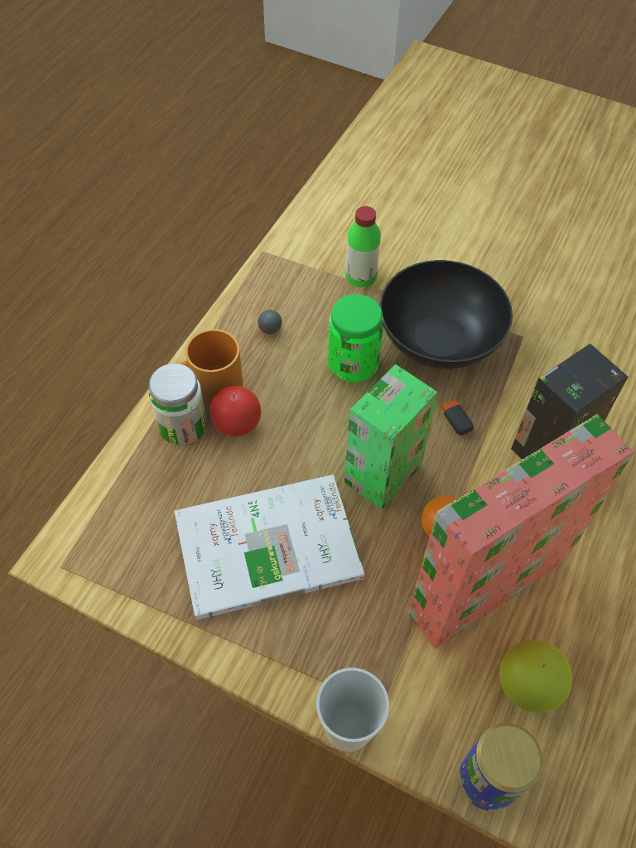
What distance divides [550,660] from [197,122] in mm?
2290

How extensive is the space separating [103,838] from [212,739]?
0.27 metres

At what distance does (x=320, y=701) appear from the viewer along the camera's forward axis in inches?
35.25

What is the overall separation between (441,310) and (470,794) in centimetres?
69.1

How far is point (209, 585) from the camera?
104.7 centimetres

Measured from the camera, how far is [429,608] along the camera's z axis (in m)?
0.97

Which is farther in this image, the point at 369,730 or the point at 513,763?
the point at 369,730

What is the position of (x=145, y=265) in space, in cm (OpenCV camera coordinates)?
(-49.0, -45.0, 241.9)

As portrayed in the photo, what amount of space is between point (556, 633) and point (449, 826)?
79.8 cm

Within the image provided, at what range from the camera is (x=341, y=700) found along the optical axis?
96.7cm

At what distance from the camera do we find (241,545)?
107.6 centimetres

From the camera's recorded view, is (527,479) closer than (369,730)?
Yes

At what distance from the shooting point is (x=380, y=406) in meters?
1.00

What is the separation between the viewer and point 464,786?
921mm

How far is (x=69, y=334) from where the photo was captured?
2280mm

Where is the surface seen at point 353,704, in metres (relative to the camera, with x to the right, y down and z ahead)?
(0.040, 0.322, 0.979)

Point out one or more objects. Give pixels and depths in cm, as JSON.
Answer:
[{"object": "jar", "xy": [177, 403], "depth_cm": 108.8}]
